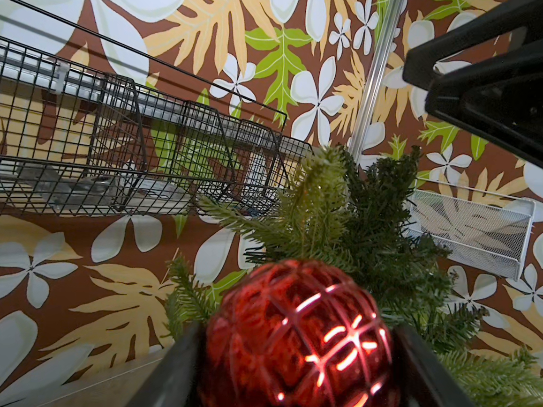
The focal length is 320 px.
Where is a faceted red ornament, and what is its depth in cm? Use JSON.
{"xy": [297, 383], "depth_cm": 6.5}
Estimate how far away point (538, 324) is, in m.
0.66
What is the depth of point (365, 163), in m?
0.94
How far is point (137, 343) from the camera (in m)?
0.54
